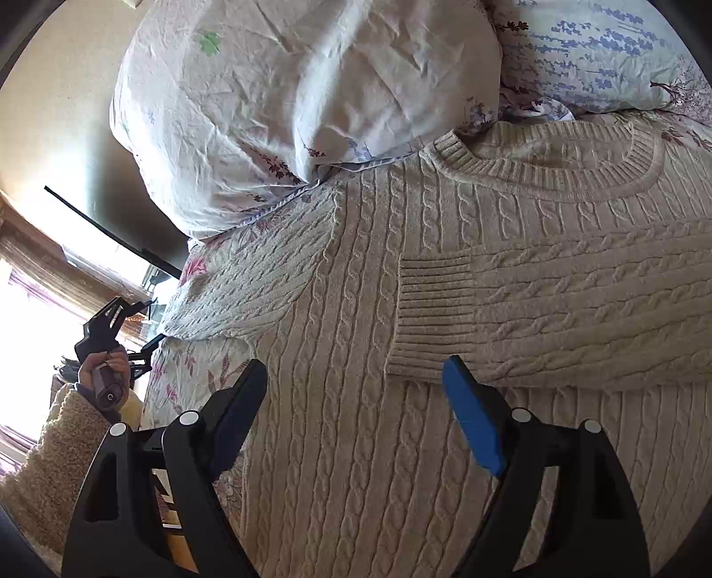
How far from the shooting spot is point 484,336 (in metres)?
0.129

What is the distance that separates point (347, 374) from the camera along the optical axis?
0.524ft

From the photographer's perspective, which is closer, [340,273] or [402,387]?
[402,387]

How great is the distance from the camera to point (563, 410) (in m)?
0.089

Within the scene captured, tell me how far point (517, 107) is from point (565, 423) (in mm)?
237

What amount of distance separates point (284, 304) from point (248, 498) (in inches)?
6.61

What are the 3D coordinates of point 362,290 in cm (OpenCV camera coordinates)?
(0.5, 0.1, 18.9)

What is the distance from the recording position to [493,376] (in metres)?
0.116

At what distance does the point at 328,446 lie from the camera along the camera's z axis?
14.3cm

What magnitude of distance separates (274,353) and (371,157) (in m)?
0.193

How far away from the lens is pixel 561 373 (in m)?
0.096

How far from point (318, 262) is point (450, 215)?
114 millimetres

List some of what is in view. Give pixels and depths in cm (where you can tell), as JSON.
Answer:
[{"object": "pillows", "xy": [289, 111], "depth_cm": 20.3}, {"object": "cream cable-knit sweater", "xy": [356, 444]}]

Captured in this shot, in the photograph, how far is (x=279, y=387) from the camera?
0.613ft

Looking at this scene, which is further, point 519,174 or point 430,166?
point 430,166

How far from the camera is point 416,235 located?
186 mm

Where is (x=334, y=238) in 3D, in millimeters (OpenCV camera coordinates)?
(-17, -43, 231)

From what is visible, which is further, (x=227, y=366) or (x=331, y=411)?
(x=227, y=366)
